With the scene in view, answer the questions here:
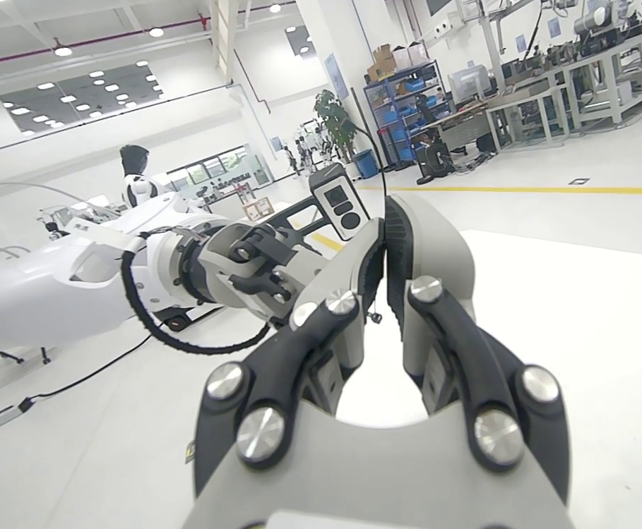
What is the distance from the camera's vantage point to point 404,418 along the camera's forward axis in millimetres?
426

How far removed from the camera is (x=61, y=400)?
114.33 inches

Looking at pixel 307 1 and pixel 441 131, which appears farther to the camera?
pixel 307 1

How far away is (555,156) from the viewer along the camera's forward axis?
8.773ft

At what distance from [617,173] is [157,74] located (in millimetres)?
8124

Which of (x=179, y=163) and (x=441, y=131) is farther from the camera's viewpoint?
(x=179, y=163)

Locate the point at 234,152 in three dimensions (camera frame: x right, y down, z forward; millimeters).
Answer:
(-1807, -2478, 6996)

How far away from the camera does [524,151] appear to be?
10.602ft

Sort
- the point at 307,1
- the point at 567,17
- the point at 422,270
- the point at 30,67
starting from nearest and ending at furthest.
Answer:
the point at 422,270 < the point at 567,17 < the point at 307,1 < the point at 30,67

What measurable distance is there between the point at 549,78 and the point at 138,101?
7477 mm

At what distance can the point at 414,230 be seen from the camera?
96 millimetres

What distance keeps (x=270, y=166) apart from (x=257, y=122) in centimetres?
103.6

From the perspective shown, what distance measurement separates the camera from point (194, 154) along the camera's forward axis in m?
7.031

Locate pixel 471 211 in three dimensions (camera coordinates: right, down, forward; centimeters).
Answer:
(133.9, -47.3, 256.4)

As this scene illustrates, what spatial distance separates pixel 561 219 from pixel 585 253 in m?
1.758

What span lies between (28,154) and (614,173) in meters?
8.598

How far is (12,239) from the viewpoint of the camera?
6.467 metres

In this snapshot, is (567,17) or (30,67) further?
(30,67)

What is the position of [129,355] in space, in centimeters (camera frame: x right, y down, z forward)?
(-148.2, 67.6, 308.0)

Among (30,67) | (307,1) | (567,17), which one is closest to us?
(567,17)

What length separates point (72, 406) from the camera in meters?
2.723

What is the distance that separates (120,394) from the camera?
2530mm

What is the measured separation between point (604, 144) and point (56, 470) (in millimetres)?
4524
